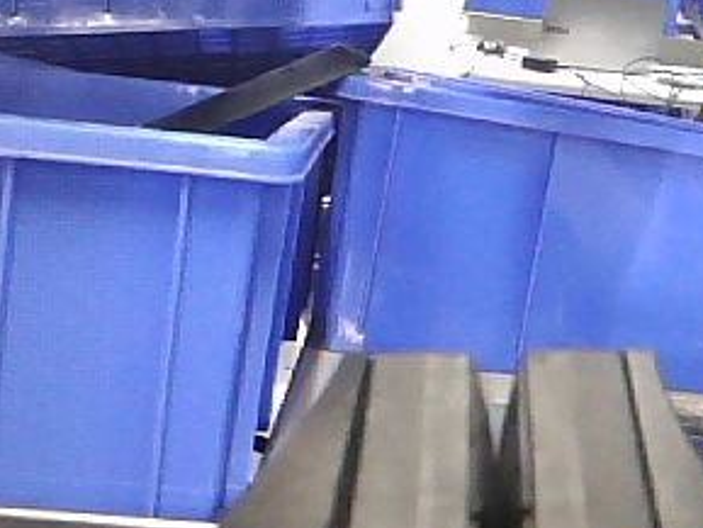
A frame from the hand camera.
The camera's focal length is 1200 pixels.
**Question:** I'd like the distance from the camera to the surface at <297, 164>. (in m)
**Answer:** 0.505 m

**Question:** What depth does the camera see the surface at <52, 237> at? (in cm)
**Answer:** 49.7 cm

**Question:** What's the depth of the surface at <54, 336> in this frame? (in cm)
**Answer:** 51.1 cm

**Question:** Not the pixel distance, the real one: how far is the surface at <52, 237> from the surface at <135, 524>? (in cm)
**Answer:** 11.8 cm

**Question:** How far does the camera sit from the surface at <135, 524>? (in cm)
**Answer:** 50.8 cm

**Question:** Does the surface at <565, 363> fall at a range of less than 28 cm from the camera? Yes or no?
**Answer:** Yes

